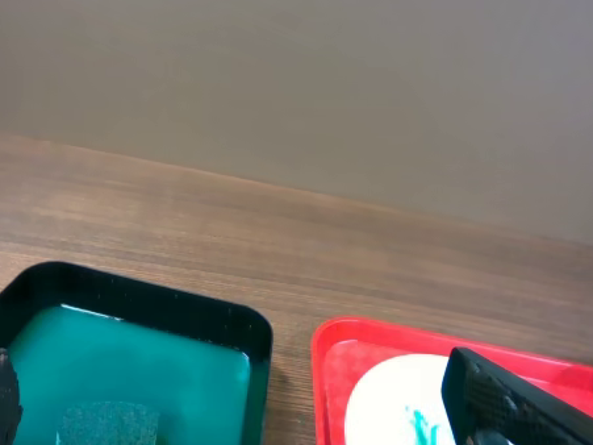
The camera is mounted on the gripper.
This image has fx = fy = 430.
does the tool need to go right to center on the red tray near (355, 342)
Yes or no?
yes
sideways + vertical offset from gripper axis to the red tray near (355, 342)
right: 10.2 centimeters, then down: 17.6 centimeters
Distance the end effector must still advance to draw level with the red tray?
20.5 centimeters
